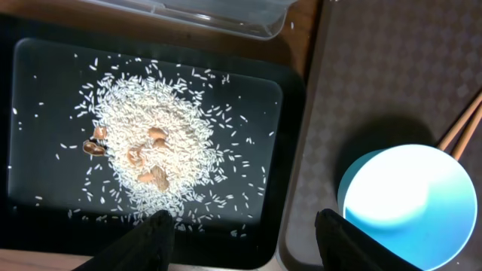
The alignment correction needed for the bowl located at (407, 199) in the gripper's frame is 178 mm to the right and 104 mm down.
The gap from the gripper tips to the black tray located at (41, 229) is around 235 mm.
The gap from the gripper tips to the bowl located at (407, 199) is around 245 mm.
